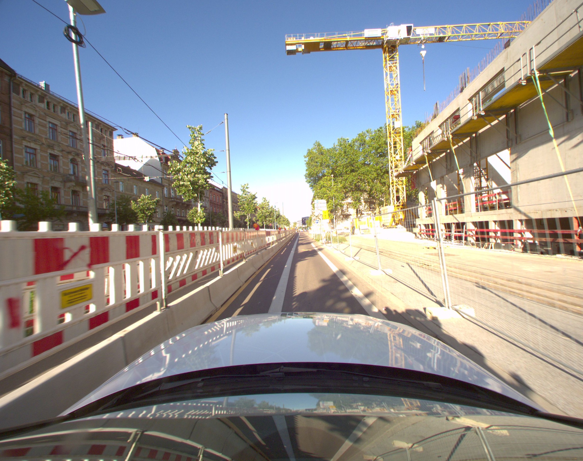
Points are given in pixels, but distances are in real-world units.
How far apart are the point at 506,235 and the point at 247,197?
19762 mm

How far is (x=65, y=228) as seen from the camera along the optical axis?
27230mm

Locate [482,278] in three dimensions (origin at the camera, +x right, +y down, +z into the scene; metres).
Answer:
(4.75, 1.24, 5.53)

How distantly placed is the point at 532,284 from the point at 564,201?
30.6 feet

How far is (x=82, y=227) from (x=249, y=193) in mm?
26493

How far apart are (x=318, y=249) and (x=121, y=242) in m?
16.6

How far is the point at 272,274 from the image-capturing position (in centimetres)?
776

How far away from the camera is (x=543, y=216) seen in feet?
35.9

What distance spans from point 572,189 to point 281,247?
55.5ft

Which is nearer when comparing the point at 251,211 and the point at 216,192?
the point at 251,211

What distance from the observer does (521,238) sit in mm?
12223

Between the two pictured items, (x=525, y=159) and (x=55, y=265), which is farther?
(x=525, y=159)

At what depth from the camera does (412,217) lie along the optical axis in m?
40.1

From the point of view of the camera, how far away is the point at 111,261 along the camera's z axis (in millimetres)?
2194

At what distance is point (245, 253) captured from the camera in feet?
24.4

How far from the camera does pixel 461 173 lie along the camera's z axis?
15.2 m

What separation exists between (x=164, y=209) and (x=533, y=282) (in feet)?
182

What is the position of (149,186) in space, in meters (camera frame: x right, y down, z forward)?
(-28.90, -8.31, 43.00)

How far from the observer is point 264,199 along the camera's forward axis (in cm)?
3086

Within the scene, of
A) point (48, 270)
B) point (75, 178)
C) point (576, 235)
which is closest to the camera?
point (48, 270)

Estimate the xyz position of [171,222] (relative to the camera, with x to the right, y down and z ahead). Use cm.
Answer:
(-2326, -119, 4074)

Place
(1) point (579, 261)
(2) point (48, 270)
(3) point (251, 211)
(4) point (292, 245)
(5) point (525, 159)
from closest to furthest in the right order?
(2) point (48, 270), (1) point (579, 261), (5) point (525, 159), (3) point (251, 211), (4) point (292, 245)

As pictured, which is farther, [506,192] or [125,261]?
[506,192]
